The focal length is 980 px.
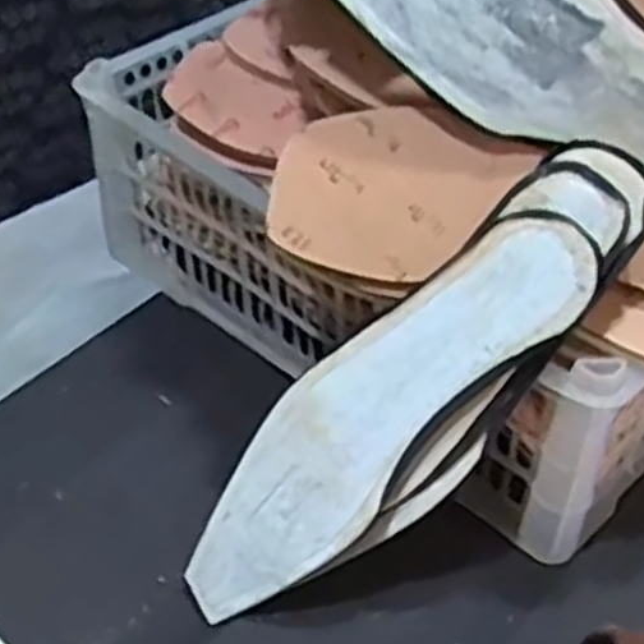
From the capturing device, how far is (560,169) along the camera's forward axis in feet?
1.62

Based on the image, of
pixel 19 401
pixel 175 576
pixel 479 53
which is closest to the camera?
pixel 479 53

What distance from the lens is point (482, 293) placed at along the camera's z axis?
0.49m

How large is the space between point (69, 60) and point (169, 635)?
0.53 metres

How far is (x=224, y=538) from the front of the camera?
1.846 ft

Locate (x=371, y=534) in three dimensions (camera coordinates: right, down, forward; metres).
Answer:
(0.027, 0.115, 0.521)

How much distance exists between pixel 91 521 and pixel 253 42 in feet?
1.06

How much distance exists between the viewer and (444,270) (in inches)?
20.42

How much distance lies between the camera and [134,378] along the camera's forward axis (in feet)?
2.26

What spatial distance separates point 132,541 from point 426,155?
0.961ft

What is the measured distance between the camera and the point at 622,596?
0.57 metres

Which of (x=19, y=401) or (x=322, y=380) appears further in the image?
(x=19, y=401)

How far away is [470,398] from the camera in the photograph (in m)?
0.50

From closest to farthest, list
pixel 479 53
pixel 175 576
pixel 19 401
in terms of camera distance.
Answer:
1. pixel 479 53
2. pixel 175 576
3. pixel 19 401

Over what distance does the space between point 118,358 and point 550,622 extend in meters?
0.35

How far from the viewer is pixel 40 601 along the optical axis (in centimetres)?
57.0

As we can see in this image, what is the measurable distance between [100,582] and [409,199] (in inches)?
11.47

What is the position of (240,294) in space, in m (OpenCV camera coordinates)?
(-0.058, -0.017, 0.712)

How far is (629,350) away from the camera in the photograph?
49.3 cm

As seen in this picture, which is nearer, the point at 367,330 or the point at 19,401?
the point at 367,330

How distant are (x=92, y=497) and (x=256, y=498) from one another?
12.9 centimetres

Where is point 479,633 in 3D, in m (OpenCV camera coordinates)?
(0.092, 0.180, 0.550)
